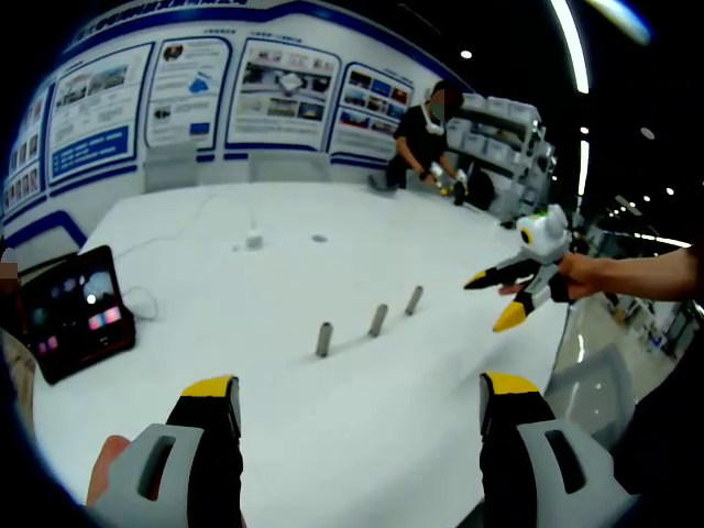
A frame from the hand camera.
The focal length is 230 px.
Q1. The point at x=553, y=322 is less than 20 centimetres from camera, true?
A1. No

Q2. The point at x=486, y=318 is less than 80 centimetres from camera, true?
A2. Yes

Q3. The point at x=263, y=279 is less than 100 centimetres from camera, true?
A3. Yes

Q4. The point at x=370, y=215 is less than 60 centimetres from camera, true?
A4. No

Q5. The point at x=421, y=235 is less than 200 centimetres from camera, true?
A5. Yes

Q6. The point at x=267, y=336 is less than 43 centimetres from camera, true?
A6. Yes

